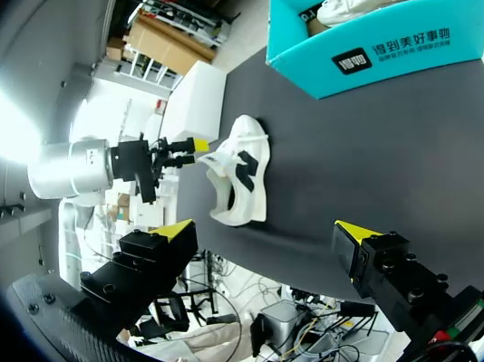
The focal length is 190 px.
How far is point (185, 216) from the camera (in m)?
0.80
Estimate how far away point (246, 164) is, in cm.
45.0
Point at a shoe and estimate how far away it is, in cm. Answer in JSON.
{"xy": [237, 165], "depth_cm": 43.7}
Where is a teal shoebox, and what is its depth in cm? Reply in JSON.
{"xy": [388, 42], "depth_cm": 20.3}
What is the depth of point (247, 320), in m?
1.29
